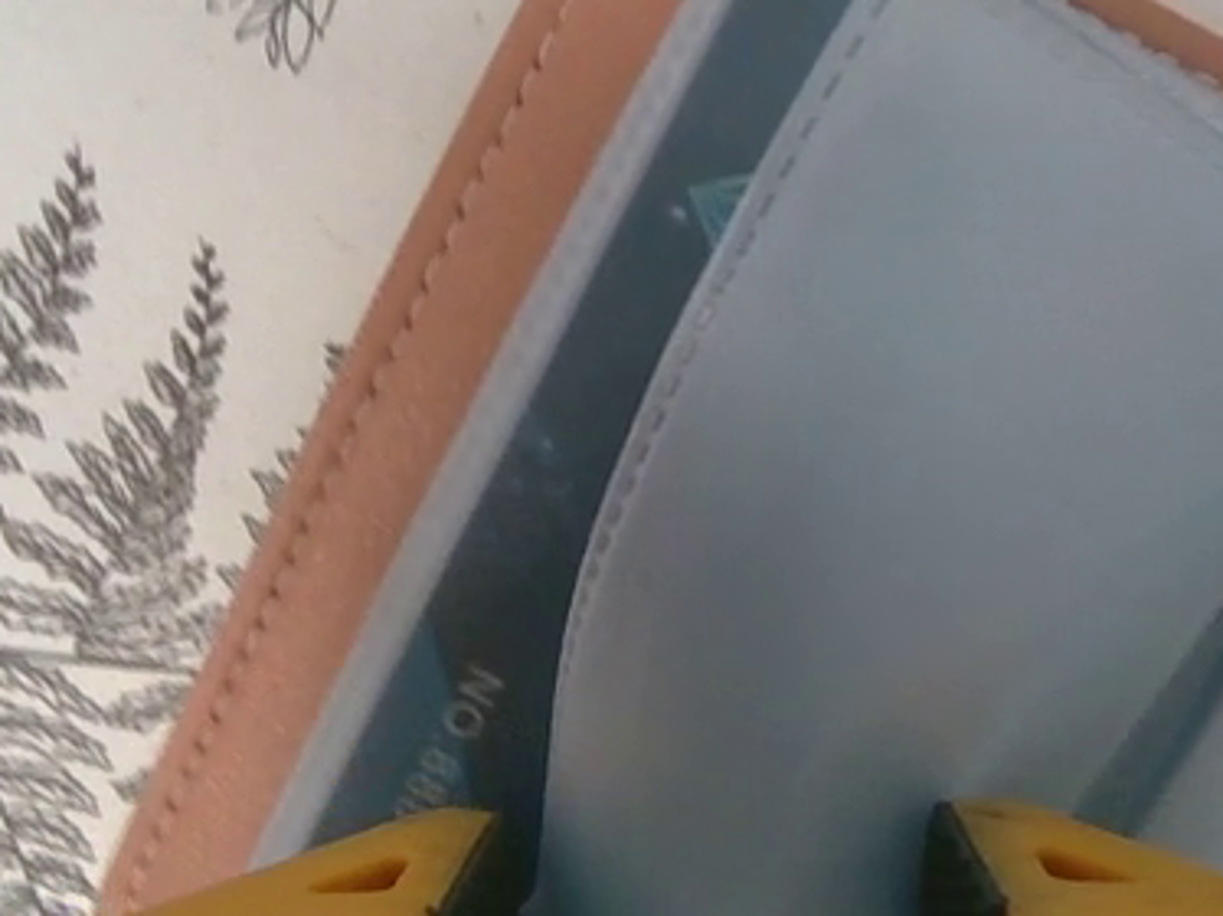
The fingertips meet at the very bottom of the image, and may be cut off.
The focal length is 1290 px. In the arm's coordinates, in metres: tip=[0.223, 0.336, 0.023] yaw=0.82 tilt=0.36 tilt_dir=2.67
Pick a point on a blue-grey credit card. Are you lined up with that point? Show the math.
Blue-grey credit card: at (459, 724)
Going straight down, the gripper lands at: (724, 856)
Error right in the picture ~ -0.021 m
Error up in the picture ~ 0.008 m
Picture right, in the arm's axes = (cos(yaw), sin(yaw)) = (cos(0.82), sin(0.82)) = (0.682, 0.731)
Picture up, in the arm's axes = (-sin(yaw), cos(yaw)) = (-0.731, 0.682)
Move = error right * picture right + error up * picture up = -0.021 * (0.682, 0.731) + 0.008 * (-0.731, 0.682) = (-0.020, -0.010) m
Goal = tip + move = (0.223, 0.336) + (-0.020, -0.010) = (0.203, 0.326) m
Length of the move = sqrt((-0.020)**2 + (-0.010)**2) = 0.022 m
Lined up (within 0.02 m)? 0.022 >= 0.02, so no
